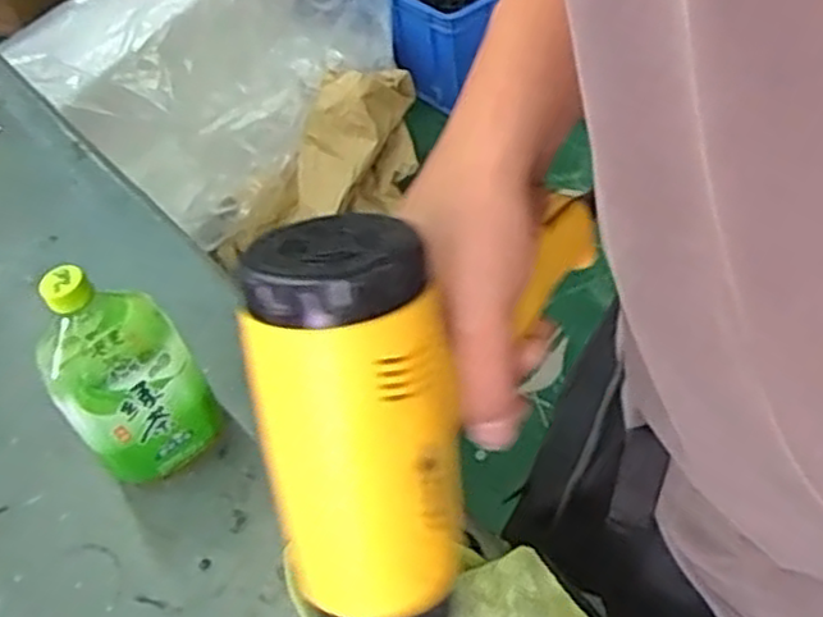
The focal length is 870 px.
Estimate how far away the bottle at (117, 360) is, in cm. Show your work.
Opposite edges: (51, 268), (183, 466)
Real size ≈ 18.2 cm
Size in pixels = √((183 - 51)² + (466 - 268)²) = 238 px
Depth = focal length × real size / size in pixels = 870 × 18.2 / 238 = 66.5 cm
